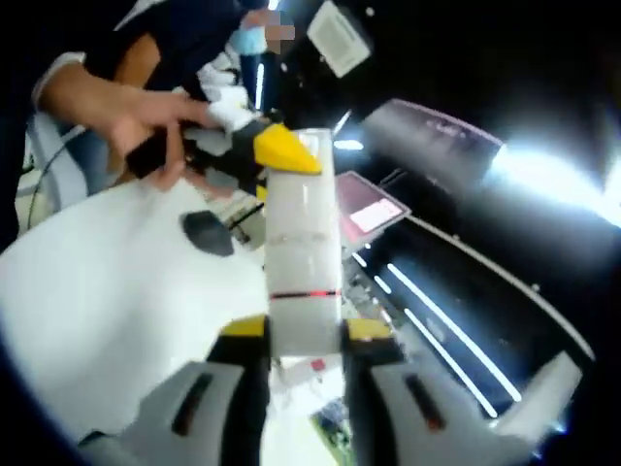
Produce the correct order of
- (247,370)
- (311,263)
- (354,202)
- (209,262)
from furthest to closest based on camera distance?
(354,202)
(209,262)
(311,263)
(247,370)

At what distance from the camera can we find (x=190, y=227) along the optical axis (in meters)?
0.225

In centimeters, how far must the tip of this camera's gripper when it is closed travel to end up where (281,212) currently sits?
7.2

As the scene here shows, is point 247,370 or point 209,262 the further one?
point 209,262

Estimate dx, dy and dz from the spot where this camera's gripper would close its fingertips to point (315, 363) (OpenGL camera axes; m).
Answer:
(-0.002, -0.098, -0.067)

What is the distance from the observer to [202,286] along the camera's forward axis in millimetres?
195

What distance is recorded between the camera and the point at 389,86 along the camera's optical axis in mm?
1882

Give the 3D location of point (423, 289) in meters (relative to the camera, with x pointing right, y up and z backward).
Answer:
(2.799, -1.469, -4.199)

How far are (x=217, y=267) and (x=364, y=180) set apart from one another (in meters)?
0.661

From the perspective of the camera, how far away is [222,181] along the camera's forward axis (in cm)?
17.7

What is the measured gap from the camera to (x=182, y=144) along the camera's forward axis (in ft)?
0.501

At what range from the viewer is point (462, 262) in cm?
268.4

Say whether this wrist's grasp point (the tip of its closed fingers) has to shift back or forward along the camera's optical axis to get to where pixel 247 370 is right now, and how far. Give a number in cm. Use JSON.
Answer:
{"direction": "back", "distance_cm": 6.5}

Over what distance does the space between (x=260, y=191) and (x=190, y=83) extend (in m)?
0.127

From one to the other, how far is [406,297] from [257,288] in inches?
207.89

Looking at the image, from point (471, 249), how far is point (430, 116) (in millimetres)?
2578

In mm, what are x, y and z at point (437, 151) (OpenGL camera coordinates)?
(446, 267, -563)

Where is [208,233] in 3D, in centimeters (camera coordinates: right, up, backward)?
(-12.9, -0.5, -24.0)

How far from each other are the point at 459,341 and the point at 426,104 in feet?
15.919

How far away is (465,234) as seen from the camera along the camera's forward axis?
2.340 metres

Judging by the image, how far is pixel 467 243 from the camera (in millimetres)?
2350

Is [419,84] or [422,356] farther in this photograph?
[422,356]

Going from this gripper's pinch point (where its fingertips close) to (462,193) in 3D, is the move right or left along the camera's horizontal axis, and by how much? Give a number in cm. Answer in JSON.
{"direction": "right", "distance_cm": 44.1}

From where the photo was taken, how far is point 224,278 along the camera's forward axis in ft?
0.837

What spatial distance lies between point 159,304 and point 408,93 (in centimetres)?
260.1

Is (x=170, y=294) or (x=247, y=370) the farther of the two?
(x=170, y=294)

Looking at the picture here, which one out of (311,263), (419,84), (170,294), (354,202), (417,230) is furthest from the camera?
(417,230)
